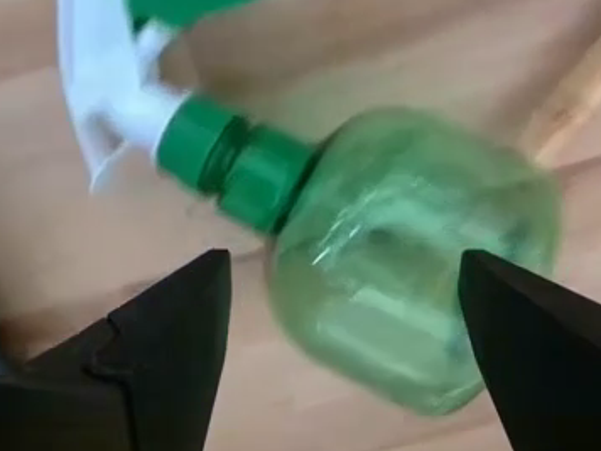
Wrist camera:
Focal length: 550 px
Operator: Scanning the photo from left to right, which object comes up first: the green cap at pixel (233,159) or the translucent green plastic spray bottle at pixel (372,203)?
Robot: the green cap
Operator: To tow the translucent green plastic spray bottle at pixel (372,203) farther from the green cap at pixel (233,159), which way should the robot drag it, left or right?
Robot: right
